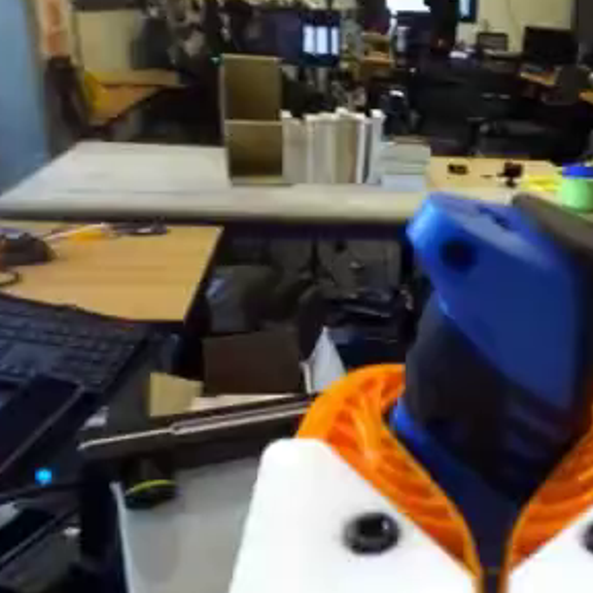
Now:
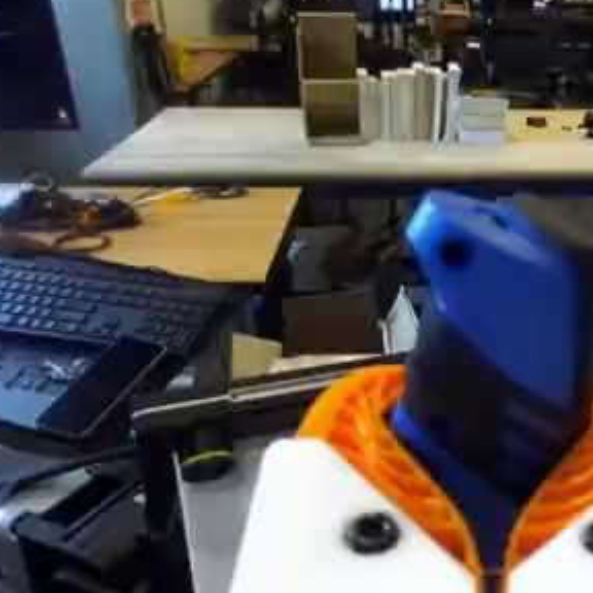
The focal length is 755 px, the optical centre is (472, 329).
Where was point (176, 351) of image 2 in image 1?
[94, 389]
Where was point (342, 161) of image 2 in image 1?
[265, 201]
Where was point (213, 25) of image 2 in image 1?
[131, 59]
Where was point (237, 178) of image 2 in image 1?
[156, 215]
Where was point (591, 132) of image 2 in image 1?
[510, 181]
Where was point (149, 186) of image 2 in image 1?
[62, 221]
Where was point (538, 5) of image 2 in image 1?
[458, 55]
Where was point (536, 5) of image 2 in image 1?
[455, 55]
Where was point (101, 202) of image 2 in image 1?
[11, 237]
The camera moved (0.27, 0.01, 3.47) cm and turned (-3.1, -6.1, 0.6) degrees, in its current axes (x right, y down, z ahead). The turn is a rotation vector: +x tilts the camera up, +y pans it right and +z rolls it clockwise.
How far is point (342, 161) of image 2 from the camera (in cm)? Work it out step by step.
In image 1: (265, 201)
Lens distortion: small
Without the rotation = (265, 201) rotated by (3.1, 6.1, -0.6) degrees = (346, 164)
Shift in x = 346 − 342 = 4 px, too small to triangulate
Estimated depth ≈ 187.6 cm
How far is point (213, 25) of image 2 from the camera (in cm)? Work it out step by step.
In image 1: (131, 59)
Lens distortion: small
Without the rotation = (131, 59) rotated by (3.1, 6.1, -0.6) degrees = (215, 27)
Shift in x = 215 − 213 = 2 px, too small to triangulate
Estimated depth ≈ 438.3 cm
